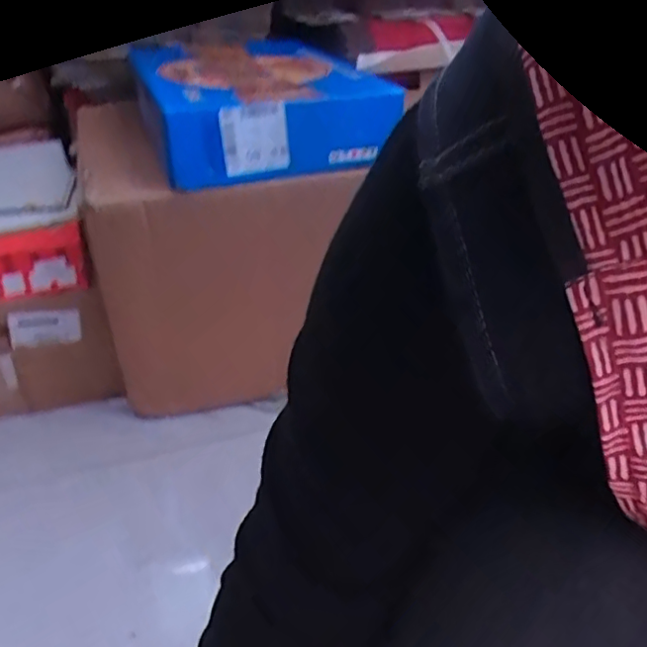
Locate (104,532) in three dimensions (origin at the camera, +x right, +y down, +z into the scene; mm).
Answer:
(-281, 268, 746)

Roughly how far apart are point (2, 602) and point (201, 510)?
24.4 centimetres

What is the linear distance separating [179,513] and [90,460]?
15.3 centimetres

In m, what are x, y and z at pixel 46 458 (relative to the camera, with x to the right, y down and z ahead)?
(-0.381, 0.186, 0.803)

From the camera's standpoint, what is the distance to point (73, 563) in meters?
0.719

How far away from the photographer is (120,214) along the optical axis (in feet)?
2.369

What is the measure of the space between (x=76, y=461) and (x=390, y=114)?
0.637 metres

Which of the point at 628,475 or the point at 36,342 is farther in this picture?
the point at 36,342

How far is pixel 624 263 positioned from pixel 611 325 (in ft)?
0.061

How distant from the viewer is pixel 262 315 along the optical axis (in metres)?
0.837

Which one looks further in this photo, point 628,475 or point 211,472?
point 211,472

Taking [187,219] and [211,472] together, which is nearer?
[187,219]

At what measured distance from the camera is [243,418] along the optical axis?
911 mm

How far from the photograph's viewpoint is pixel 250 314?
32.33 inches

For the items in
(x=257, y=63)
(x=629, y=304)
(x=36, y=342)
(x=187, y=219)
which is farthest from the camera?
(x=257, y=63)

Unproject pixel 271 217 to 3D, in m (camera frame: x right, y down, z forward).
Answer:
(-0.068, -0.140, 0.763)

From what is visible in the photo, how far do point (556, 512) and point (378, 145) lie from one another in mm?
633

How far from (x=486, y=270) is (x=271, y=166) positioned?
1.950 ft

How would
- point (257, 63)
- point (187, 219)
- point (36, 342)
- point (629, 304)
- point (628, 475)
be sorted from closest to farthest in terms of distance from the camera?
point (629, 304) < point (628, 475) < point (187, 219) < point (36, 342) < point (257, 63)

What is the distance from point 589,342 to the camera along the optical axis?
0.169 meters

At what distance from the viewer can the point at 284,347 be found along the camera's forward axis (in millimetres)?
885

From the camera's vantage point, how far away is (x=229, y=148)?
27.67 inches

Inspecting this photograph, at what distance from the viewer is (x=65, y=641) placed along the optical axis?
0.650 meters
